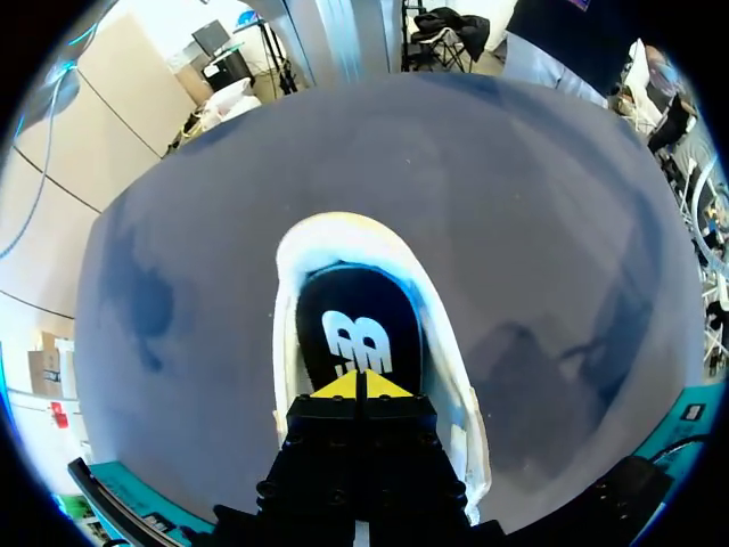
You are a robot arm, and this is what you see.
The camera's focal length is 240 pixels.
<question>Is the point at x=354, y=275 more remote from the camera than the point at x=230, y=466?</question>
<answer>No</answer>
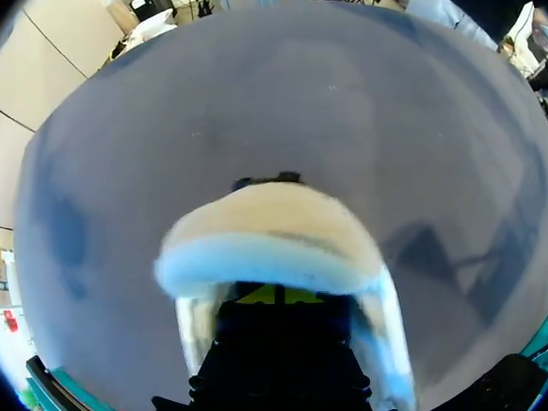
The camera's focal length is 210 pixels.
<question>Is the point at x=107, y=144 more remote from the camera than the point at x=221, y=196?</question>
<answer>Yes</answer>
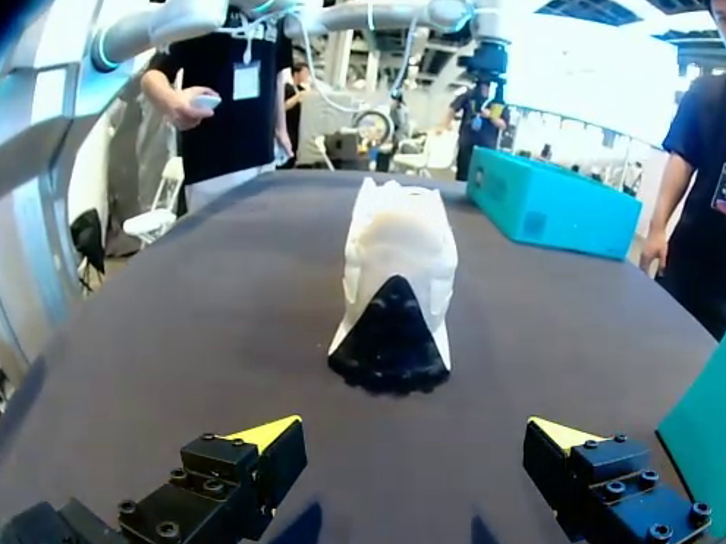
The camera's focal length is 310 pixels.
<question>Is the point at x=263, y=78 more remote from the camera than the point at x=368, y=75?</question>
<answer>No</answer>
